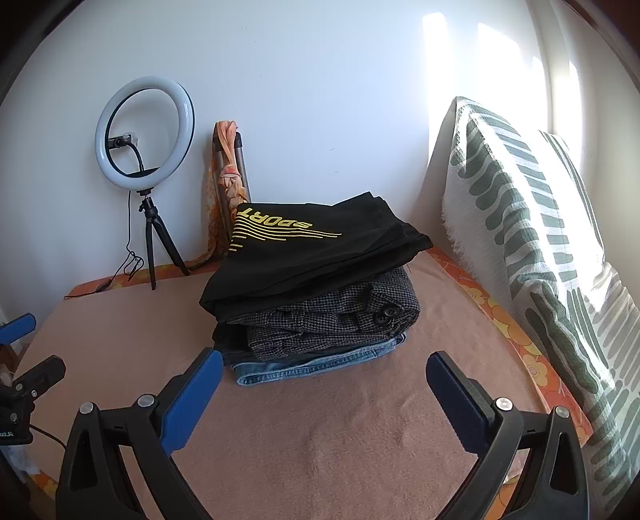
Tell me: the spot at pixel (334,244) or the spot at pixel (359,440), which is nearer the camera?
The spot at pixel (359,440) is closer to the camera.
how far between the spot at pixel (308,475) and the spot at pixel (375,253)
Roughly is fine.
It comes to 23 centimeters.
Compared to the spot at pixel (308,475), how much farther from the lens is the spot at pixel (214,121)? Roughly is fine.
Approximately 24 centimeters.
Report the depth value at the spot at pixel (262,461). Roughly is fine.
20 centimeters or so.
What distance separates the spot at pixel (270,151) from the camera? Roughly is fine.
About 49 centimeters.
From the camera, how far is the spot at pixel (375,253)? Roughly is fine.
It's roughly 22 centimeters from the lens.
